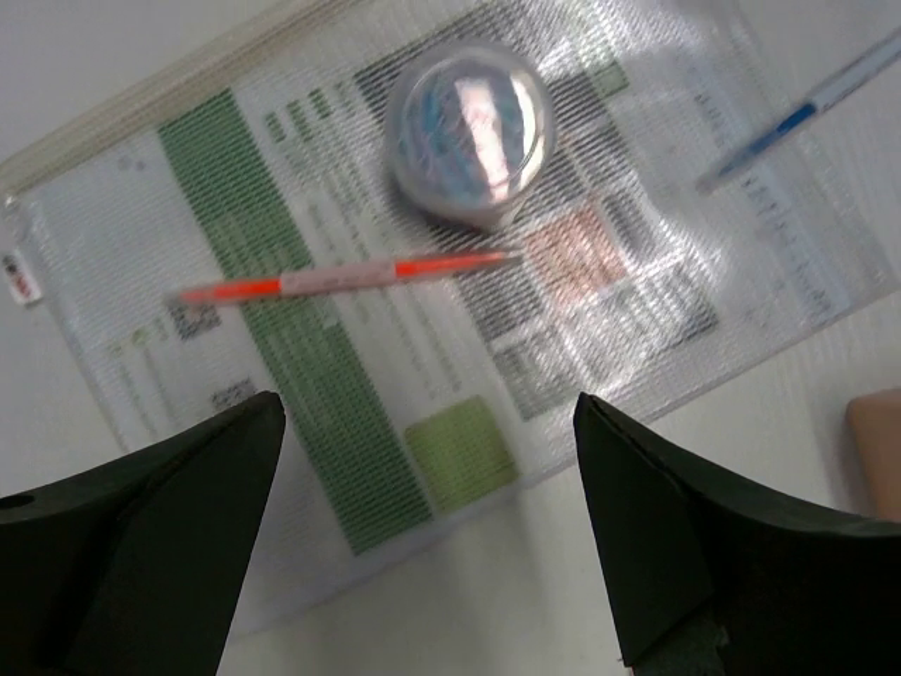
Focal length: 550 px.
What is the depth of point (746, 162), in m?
0.23
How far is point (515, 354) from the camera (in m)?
0.23
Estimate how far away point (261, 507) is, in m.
0.14
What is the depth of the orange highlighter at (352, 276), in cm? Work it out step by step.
Real size ≈ 15.6 cm
Opposite edges: (169, 299), (521, 255)
Apparent size = √((521 - 169)² + (299 - 255)²) = 355 px
Depth = focal length · real size / apparent size = 550 · 15.6 / 355 = 24.2 cm
